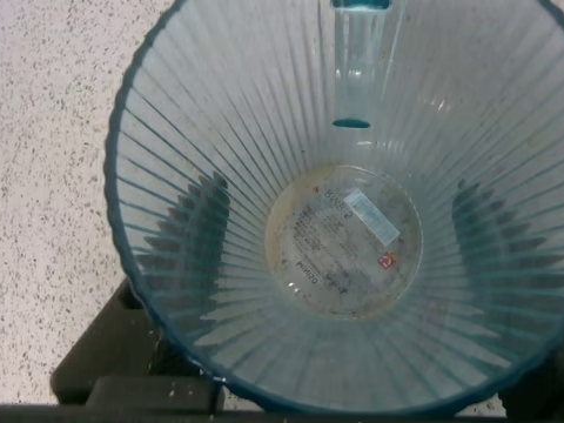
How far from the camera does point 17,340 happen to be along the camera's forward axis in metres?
0.276

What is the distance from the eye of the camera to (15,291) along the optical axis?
28.3 centimetres

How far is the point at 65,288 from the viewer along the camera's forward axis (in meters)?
0.259

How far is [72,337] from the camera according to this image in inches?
9.91

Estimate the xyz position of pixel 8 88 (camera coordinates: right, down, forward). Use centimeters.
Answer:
(-21.8, -9.8, 31.5)

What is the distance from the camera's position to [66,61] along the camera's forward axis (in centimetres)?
28.5

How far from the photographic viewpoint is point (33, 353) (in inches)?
10.51

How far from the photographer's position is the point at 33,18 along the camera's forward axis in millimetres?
310

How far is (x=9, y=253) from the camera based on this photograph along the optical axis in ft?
0.953

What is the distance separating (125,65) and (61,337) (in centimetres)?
18.5

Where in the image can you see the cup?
(229, 140)

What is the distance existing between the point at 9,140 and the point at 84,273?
13.8 centimetres

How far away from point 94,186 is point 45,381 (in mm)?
133

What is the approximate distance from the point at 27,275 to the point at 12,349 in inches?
2.07

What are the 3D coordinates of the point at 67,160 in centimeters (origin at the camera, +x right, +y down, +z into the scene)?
(-14.9, -3.6, 27.2)
